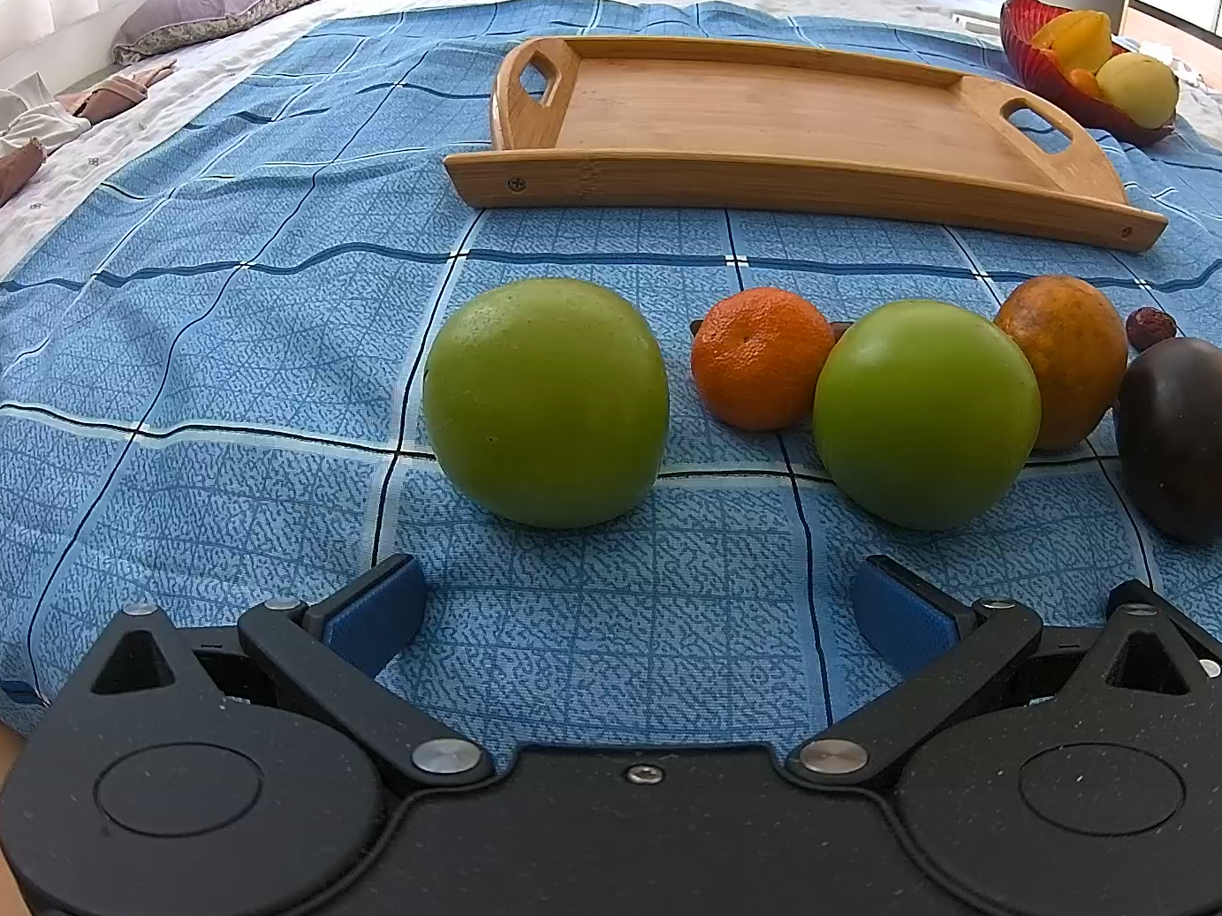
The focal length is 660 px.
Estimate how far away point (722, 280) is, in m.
0.233
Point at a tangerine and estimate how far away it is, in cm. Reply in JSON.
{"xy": [761, 358], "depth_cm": 16.5}
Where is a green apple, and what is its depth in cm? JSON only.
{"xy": [547, 402], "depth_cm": 13.0}
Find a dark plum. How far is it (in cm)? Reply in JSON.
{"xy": [1189, 437], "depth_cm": 13.4}
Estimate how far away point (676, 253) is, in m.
0.246
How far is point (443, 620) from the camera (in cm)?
13.5
